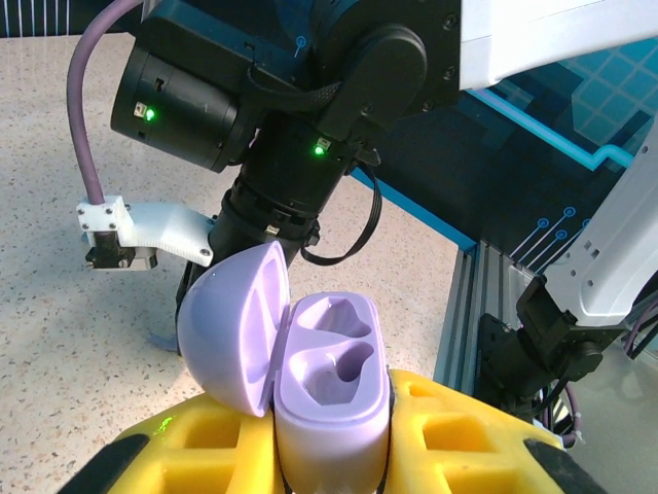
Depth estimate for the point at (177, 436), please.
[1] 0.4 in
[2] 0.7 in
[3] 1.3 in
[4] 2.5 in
[4] 2.5 in
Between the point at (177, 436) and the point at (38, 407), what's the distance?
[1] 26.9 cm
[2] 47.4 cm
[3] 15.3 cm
[1] 26.9 cm
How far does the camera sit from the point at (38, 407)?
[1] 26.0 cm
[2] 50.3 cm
[1] 26.0 cm
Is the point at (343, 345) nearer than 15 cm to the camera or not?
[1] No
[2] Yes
[2] Yes
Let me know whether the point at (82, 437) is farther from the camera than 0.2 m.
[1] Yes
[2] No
[1] Yes
